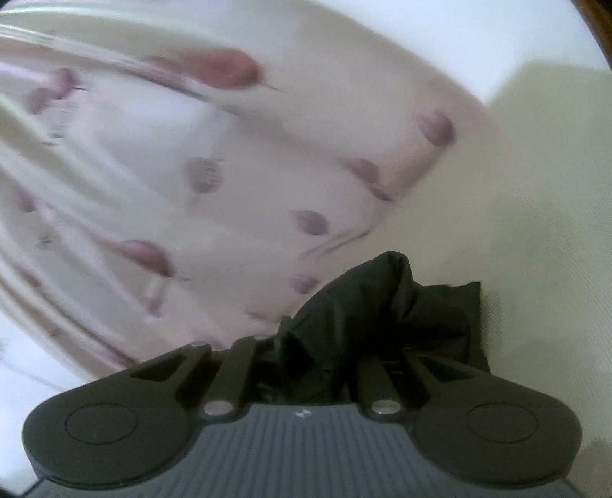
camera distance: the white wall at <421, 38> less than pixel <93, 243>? yes
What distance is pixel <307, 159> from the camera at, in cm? 46.5 cm
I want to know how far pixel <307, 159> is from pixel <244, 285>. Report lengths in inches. 12.2 in
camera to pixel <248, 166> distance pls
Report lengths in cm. 48.0 cm
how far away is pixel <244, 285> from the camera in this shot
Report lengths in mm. 624 mm
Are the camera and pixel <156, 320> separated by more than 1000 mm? no
